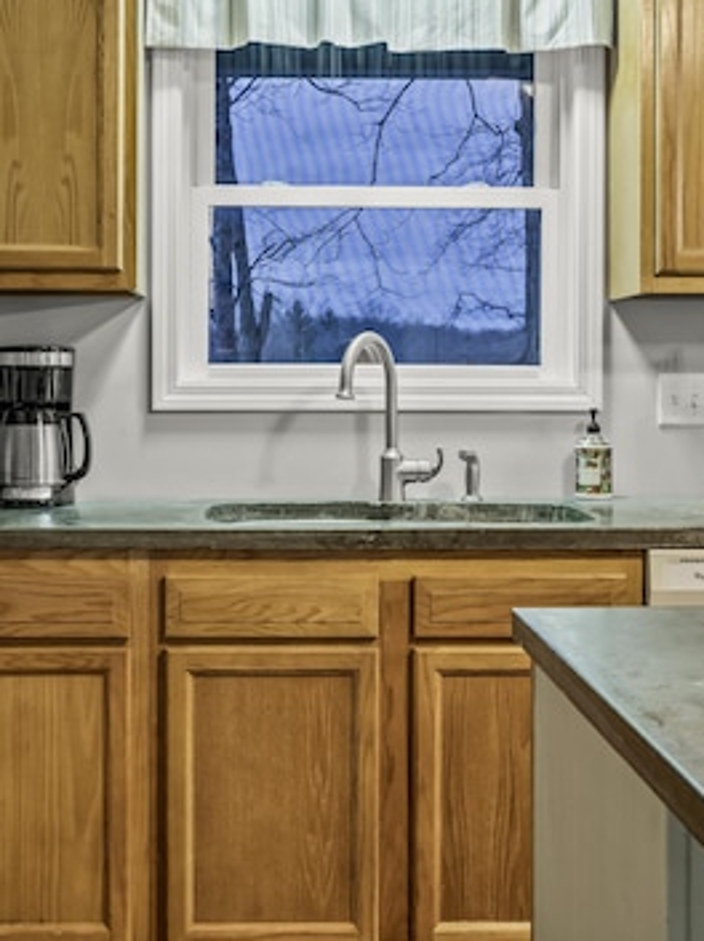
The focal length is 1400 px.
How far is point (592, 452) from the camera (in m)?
3.236
